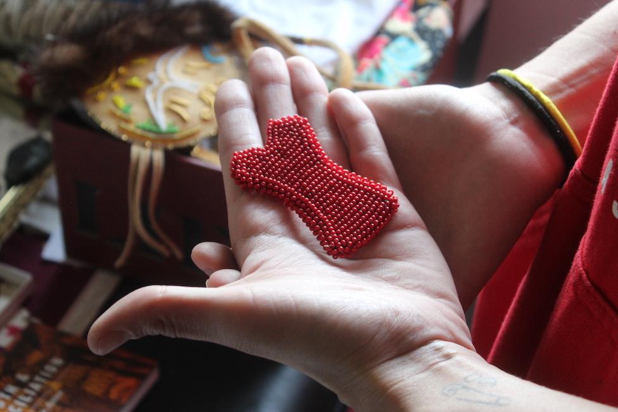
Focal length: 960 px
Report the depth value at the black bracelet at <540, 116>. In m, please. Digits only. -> 0.411
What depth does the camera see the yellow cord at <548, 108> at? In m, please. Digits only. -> 0.408
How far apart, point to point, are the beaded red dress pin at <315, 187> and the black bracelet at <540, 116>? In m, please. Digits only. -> 0.102
